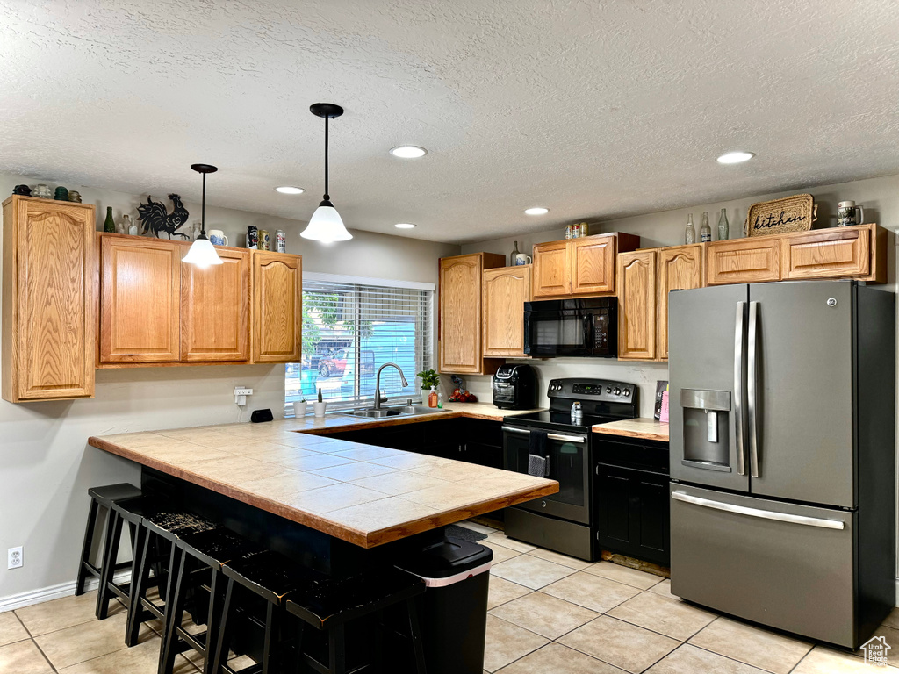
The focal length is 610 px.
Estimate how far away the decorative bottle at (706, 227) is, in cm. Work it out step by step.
Edges: (705, 211), (705, 242)
True span ~ 19.9 cm
Span in the image = 242 - 211 = 31 px
Distance = focal length * true span / span in the image = 610 * 19.9 / 31 = 391.6 cm
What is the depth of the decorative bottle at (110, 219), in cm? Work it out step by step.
Edges: (109, 206), (109, 233)
True span ~ 15.6 cm
Span in the image = 233 - 206 = 27 px
Distance = focal length * true span / span in the image = 610 * 15.6 / 27 = 352.4 cm
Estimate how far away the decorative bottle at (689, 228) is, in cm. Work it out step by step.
Edges: (690, 213), (690, 244)
True span ~ 20.6 cm
Span in the image = 244 - 213 = 31 px
Distance = focal length * true span / span in the image = 610 * 20.6 / 31 = 405.4 cm
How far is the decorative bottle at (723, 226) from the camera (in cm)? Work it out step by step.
Edges: (723, 208), (723, 240)
True span ~ 20.6 cm
Span in the image = 240 - 208 = 32 px
Distance = focal length * true span / span in the image = 610 * 20.6 / 32 = 392.7 cm
